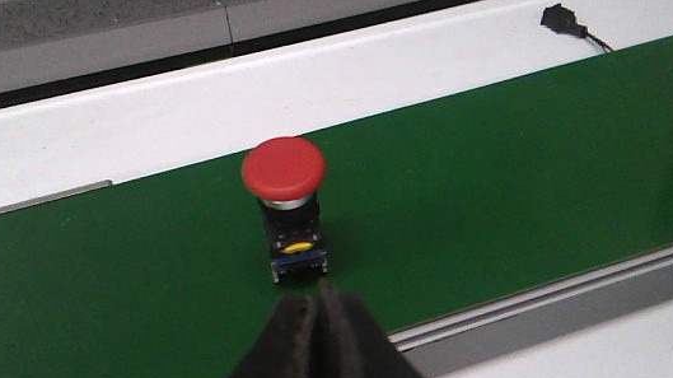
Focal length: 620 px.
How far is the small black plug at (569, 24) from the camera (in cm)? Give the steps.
Physical span ≈ 4.2 cm
Endpoints: (543, 10), (587, 34)
Span in the image = √((587 − 543)² + (34 − 10)²) = 50 px
Distance = focal length × physical span ÷ span in the image = 620 × 4.2 ÷ 50 = 52.1 cm
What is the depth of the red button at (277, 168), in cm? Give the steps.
Physical span ≈ 3.7 cm
Endpoints: (242, 168), (325, 168)
Span in the image = 325 − 242 = 83 px
Distance = focal length × physical span ÷ span in the image = 620 × 3.7 ÷ 83 = 27.6 cm
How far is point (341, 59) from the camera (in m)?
0.552
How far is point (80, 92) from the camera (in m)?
0.541
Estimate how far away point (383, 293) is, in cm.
32.2
